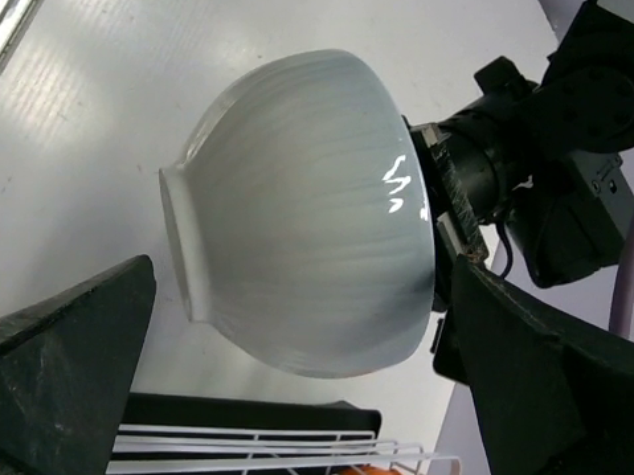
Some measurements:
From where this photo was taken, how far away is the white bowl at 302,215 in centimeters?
14.0cm.

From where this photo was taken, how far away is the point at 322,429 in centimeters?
50.0cm.

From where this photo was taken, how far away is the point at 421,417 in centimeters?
72.9cm.

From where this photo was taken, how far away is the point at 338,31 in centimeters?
51.1cm.

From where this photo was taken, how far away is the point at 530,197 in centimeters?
29.9cm.

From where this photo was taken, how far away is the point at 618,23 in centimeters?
21.9cm.

